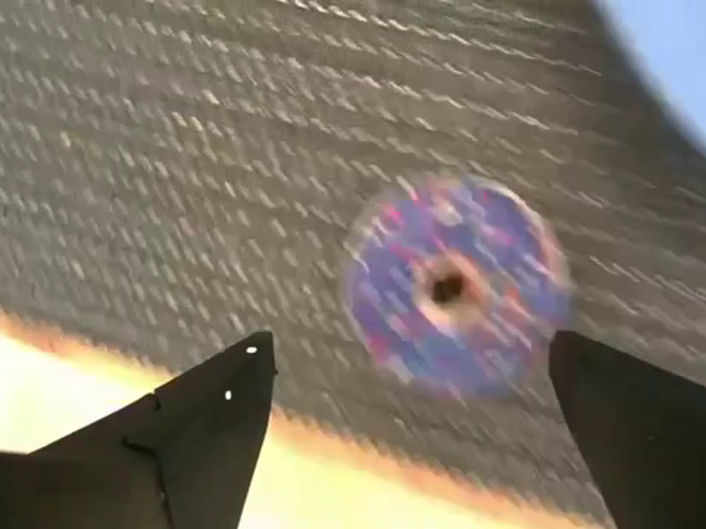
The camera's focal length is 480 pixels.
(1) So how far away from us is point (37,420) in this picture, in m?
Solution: 0.146
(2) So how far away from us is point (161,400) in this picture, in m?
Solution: 0.073
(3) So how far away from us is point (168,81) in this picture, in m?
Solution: 0.123
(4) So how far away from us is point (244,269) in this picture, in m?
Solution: 0.126
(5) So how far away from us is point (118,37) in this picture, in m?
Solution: 0.125
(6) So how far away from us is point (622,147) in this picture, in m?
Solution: 0.104
